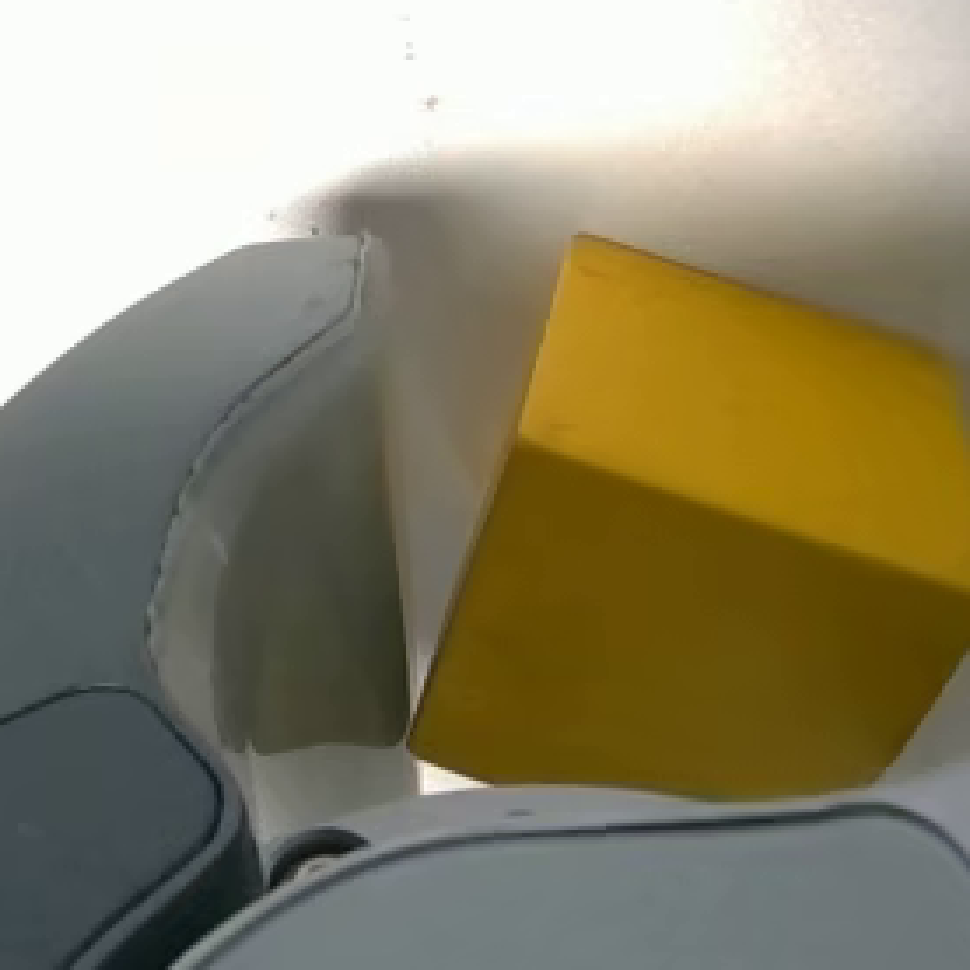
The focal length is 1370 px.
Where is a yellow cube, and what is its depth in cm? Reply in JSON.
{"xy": [719, 537], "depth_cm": 10.9}
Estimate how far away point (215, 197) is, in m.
0.150
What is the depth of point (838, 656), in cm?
11.2
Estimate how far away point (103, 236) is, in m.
0.157
